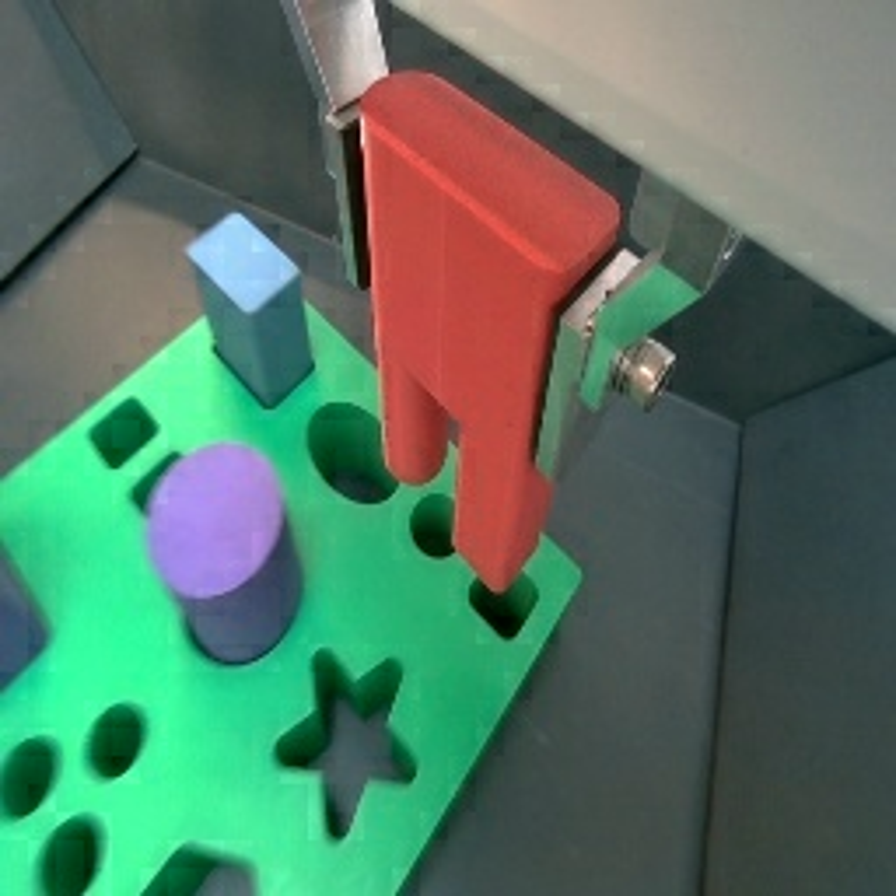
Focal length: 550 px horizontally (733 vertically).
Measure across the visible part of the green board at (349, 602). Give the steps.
True size ≈ 23.1 cm
Edge pixels: (40, 602), (565, 602)
Size in the image = 565 - 40 = 525 px
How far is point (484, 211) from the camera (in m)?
0.11
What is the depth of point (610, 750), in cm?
27.0
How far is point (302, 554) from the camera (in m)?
0.25
